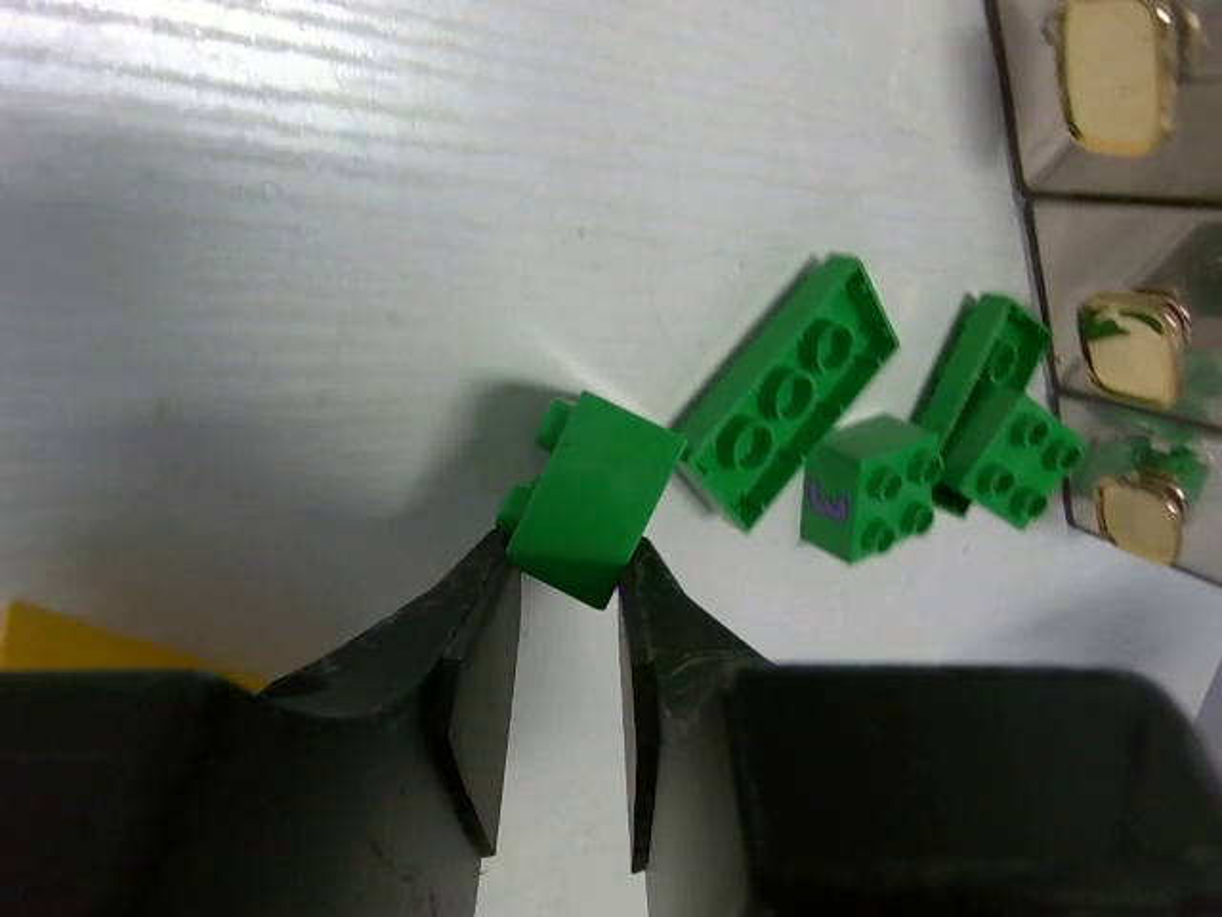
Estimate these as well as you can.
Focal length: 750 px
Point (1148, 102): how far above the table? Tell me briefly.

Its height is 4.0 cm.

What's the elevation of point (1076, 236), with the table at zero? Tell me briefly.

Its height is 1.5 cm.

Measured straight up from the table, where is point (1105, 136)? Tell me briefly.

It's 3.0 cm up.

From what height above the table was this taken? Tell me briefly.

The camera is at 13.3 cm.

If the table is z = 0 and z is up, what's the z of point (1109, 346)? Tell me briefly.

It's 3.0 cm up.

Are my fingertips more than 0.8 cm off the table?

Yes

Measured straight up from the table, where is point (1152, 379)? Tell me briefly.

Its height is 4.1 cm.

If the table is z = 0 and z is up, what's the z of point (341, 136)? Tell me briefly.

It's 0.0 cm up.

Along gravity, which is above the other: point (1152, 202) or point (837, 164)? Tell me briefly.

It's point (1152, 202).

